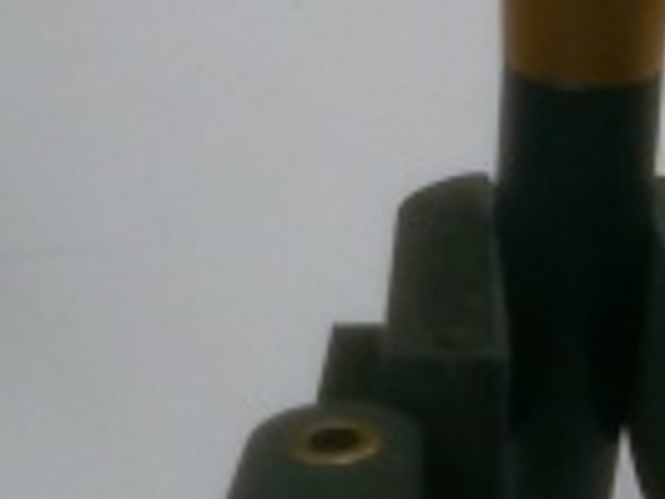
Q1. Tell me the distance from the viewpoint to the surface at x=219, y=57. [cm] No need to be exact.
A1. 40

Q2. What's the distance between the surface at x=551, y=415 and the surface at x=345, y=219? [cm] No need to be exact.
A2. 24

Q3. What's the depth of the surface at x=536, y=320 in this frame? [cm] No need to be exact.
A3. 9

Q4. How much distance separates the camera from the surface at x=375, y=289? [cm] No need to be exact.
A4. 31

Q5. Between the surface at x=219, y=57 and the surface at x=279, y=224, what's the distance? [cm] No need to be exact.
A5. 10

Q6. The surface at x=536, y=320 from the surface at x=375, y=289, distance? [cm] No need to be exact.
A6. 22

